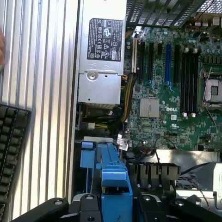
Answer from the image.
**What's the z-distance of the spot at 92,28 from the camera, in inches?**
10.6

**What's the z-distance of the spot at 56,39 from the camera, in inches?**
17.1

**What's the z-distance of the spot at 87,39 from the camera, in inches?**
10.5

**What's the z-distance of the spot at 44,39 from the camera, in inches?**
16.9

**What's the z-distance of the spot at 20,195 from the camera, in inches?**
16.0

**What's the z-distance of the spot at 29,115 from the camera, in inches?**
15.8

